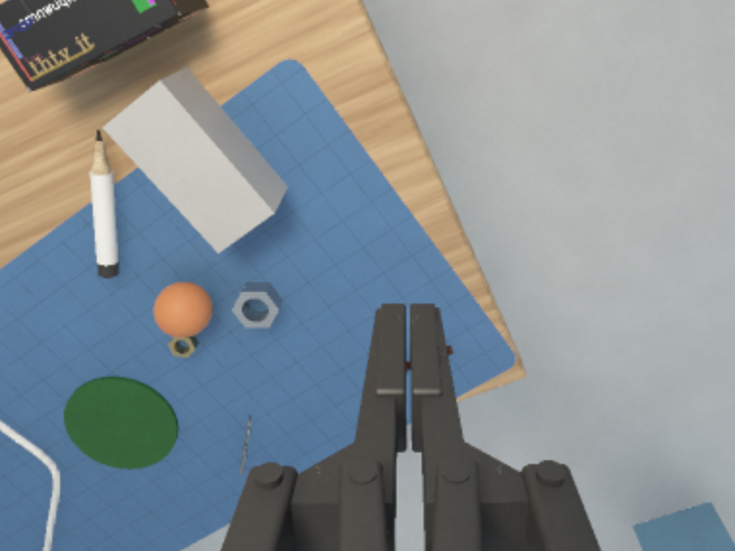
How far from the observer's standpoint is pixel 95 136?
0.47 metres

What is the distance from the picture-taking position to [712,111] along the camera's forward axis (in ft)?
4.15

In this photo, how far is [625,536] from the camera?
1808 mm

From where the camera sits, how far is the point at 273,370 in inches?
21.84

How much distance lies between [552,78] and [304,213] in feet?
3.10

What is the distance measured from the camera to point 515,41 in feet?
4.03

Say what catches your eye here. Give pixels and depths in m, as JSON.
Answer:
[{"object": "block", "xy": [198, 159], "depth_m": 0.417}, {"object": "ball", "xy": [182, 310], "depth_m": 0.486}, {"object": "marker", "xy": [103, 211], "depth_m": 0.481}, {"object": "coaster", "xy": [120, 422], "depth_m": 0.583}, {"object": "box", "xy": [95, 8], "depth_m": 0.369}, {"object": "nut", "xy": [254, 316], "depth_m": 0.521}]

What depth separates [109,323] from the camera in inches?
21.35

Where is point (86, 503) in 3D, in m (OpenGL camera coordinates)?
(-0.260, -0.210, -0.633)

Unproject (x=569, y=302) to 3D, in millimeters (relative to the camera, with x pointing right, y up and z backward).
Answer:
(476, -61, -1487)

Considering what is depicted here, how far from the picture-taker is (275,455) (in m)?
0.60

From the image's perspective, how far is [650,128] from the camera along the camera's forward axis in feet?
4.23
